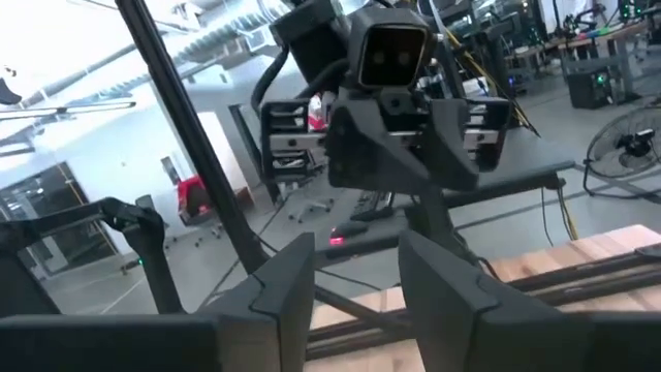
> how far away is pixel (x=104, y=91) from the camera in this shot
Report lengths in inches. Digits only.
188
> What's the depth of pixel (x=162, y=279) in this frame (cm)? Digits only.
71
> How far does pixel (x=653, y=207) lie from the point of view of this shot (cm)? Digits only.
209
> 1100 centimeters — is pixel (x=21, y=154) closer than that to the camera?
Yep
